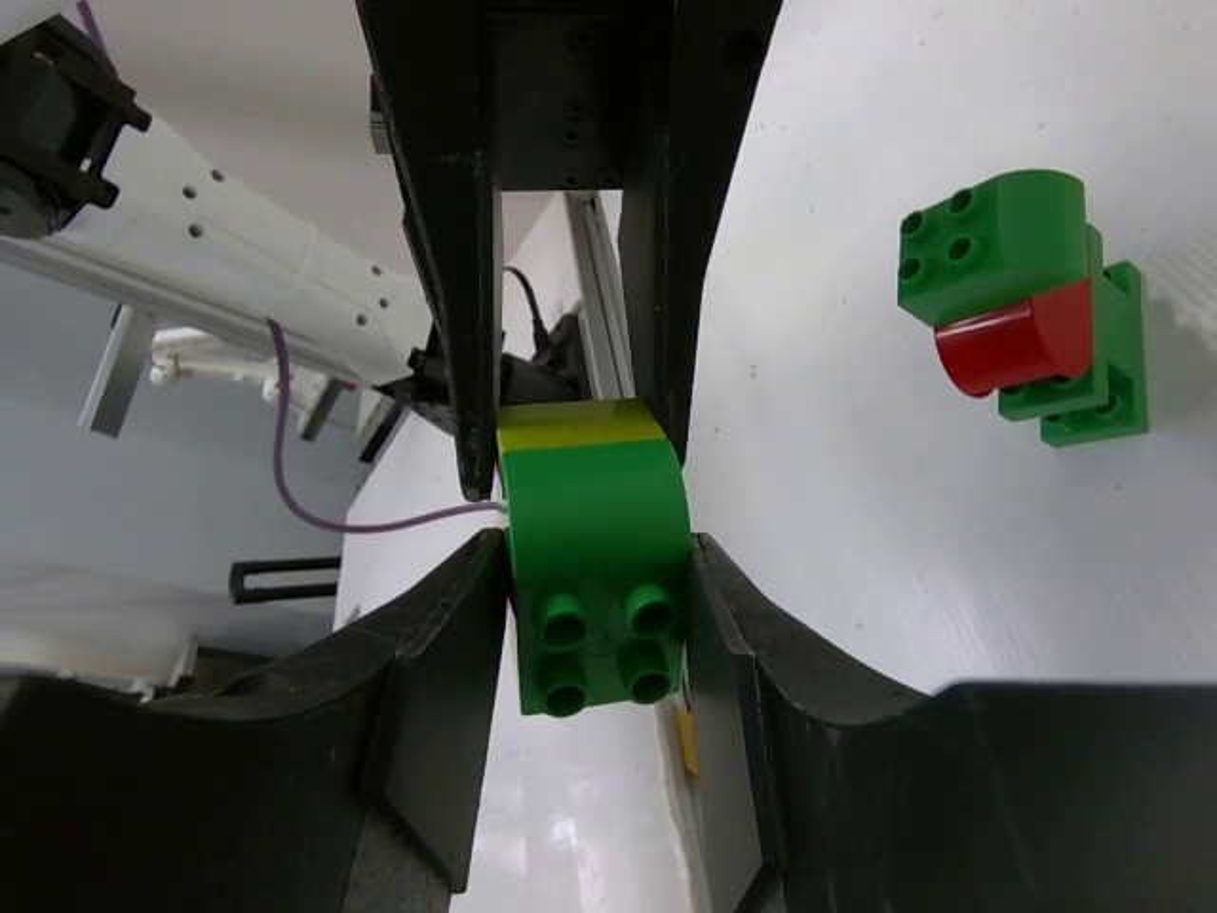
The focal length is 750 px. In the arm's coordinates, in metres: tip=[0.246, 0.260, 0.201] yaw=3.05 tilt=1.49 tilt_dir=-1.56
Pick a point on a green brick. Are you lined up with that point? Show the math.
Green brick: at (1003, 242)
Where the gripper would land if lowered straight down: (1056, 698)
Error right in the image ≈ 0.062 m (as if seen from straight overhead; perspective puts the point's pixel left of the landing spot)
Error up in the image ≈ 0.096 m
Image right, in the arm's axes = (cos(yaw), sin(yaw)) = (cos(3.05), sin(3.05)) = (-0.996, 0.091)
Image up, in the arm's axes = (-sin(yaw), cos(yaw)) = (-0.091, -0.996)
Move = error right · image right + error up · image up = 0.062 · (-0.996, 0.091) + 0.096 · (-0.091, -0.996) = (-0.070, -0.090) m
Target = tip + move = (0.246, 0.260) + (-0.070, -0.090) = (0.176, 0.170) m
Distance to move = √((-0.070)² + (-0.090)²) = 0.114 m
Lined up (within 0.02 m)? 0.114 ≥ 0.02, so no
